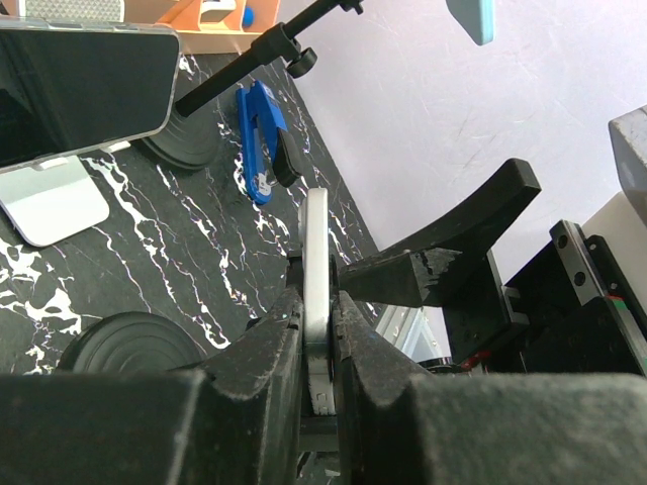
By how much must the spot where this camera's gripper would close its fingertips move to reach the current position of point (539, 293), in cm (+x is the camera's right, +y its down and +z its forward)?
(10.4, 0.5, 5.5)

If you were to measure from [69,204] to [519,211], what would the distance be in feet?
0.949

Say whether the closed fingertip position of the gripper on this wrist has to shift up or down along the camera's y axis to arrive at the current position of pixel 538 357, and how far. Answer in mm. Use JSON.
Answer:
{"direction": "down", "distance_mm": 29}

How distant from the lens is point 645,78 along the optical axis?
53.7 cm

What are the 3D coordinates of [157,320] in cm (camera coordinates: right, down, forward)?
(-12.9, 6.1, 33.7)

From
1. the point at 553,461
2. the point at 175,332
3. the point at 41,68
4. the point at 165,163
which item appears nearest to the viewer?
the point at 553,461

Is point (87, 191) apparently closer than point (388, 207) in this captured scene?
Yes

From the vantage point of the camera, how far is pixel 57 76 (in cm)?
22.7

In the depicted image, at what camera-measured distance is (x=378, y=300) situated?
24.9 centimetres

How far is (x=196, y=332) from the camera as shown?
0.371 meters

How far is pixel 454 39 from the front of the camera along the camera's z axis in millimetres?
602

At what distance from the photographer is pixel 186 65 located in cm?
47.5

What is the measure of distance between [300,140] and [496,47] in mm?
294

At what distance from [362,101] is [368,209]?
17.5 cm

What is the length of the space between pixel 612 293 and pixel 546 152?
508 mm

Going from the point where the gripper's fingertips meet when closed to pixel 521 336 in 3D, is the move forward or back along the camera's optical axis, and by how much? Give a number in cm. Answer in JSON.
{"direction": "forward", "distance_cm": 6.1}

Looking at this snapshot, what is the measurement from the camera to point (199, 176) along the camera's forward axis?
0.436m

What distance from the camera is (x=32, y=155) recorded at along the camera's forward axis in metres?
0.236

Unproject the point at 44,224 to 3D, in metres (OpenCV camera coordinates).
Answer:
(-0.185, -0.012, 0.288)

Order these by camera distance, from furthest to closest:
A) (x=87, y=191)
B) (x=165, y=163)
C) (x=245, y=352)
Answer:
(x=165, y=163) → (x=87, y=191) → (x=245, y=352)

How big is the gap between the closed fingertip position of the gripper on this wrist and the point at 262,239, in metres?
0.344

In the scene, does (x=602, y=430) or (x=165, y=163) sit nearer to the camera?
(x=602, y=430)

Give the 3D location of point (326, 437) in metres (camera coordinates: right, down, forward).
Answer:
(0.001, 0.068, 0.151)

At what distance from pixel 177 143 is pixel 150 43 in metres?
0.134

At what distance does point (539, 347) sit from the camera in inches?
7.15

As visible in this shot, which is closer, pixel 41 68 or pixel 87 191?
pixel 41 68

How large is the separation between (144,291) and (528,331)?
273mm
